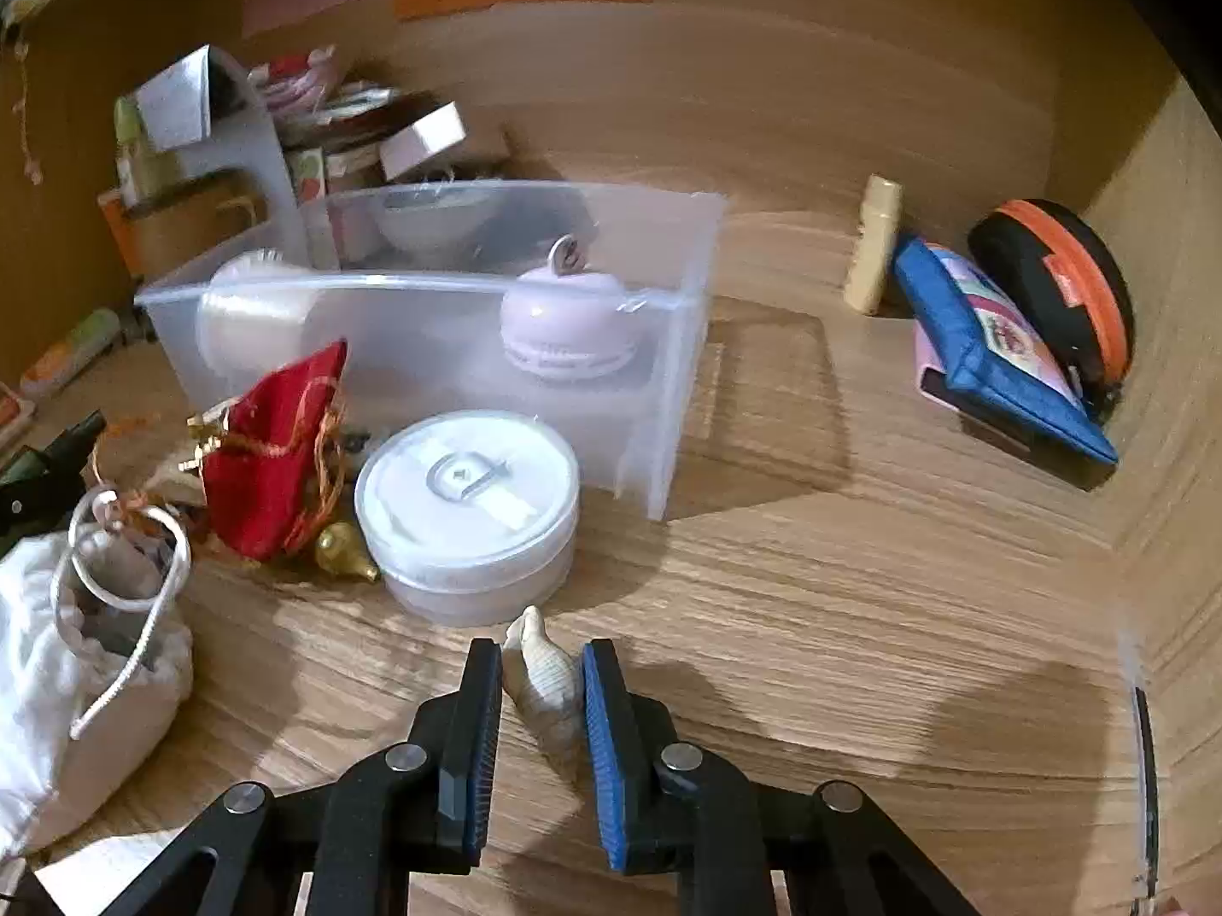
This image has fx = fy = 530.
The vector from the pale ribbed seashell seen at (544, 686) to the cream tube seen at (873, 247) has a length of 34.5 cm.
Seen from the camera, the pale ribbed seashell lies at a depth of 11.3 cm.
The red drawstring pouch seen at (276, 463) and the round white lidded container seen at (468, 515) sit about 6.9 cm from each other.
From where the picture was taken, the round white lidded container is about 13.9 cm away.
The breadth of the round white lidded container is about 6.1 cm.
